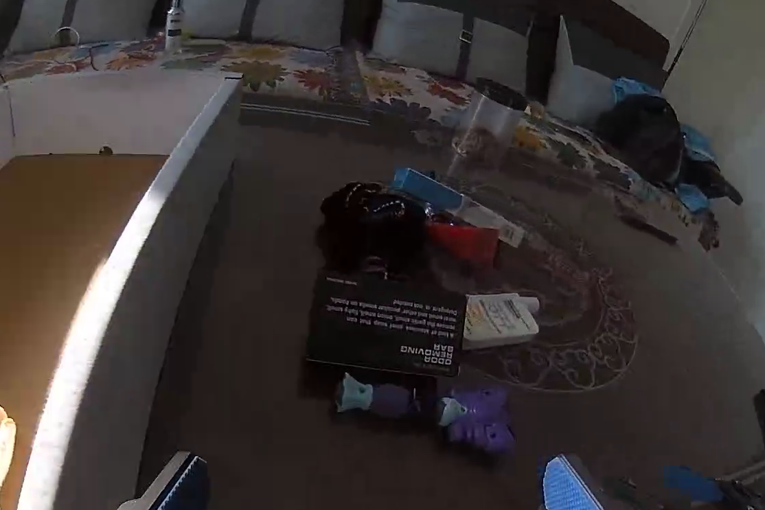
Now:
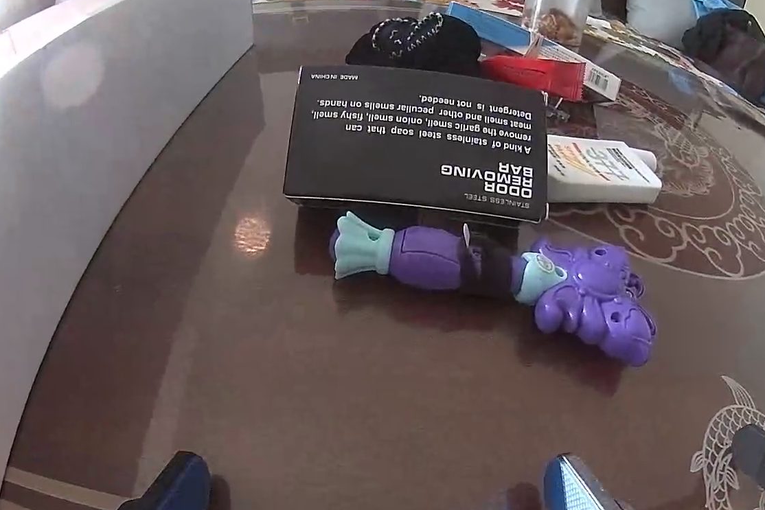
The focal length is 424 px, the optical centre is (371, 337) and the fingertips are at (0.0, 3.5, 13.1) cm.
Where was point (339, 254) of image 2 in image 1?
[344, 402]
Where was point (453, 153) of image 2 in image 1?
[408, 338]
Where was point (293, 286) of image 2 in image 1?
[301, 404]
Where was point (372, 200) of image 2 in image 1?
[359, 365]
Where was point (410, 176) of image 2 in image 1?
[383, 352]
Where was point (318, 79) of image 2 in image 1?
[331, 281]
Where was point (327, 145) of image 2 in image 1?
[334, 330]
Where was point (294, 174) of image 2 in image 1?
[313, 347]
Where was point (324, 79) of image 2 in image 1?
[335, 282]
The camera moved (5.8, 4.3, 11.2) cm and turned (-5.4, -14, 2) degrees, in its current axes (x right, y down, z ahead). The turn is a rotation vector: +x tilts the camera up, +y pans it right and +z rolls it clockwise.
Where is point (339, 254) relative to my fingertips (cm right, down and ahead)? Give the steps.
In image 1: (344, 402)
Lens distortion: small
With the camera's turn undone = (344, 402) rotated by (5.4, 14, -2) degrees = (450, 361)
Parallax in x = 450 - 339 = 111 px
Pixels from centre = 450 - 371 = 79 px
Depth = (focal length * move right - pixels from centre * move ahead) / parallax = (424 * 5.8 - 79 * 11.2) / 111 = (2459.2 - 884.8) / 111 = 1574.4 / 111 = 14.2 cm
Right of the camera = (x - centre x) * depth / focal length = (339 - 371) * 14.2 / 424 = -1.1 cm
Down from the camera = (y - centre y) * depth / focal length = (254 - 337) * 14.2 / 424 = -2.8 cm
Offset = (right, down, depth) - fingertips = (-1.1, -2.8, 14.2) - (0.0, 3.5, 13.1) = (-1.1, -6.3, 1.1) cm
Between the fingers? no
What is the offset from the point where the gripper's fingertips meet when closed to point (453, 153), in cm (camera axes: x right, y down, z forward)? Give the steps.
In image 1: (408, 338)
Lens distortion: too large to triangulate
Depth by eye: about 14.7 cm
Right of the camera: about 3.1 cm
Down from the camera: about -7.0 cm
Offset = (right, down, depth) - fingertips = (3.1, -7.0, 14.7) - (0.0, 3.5, 13.1) = (3.1, -10.5, 1.6) cm
Between the fingers? no
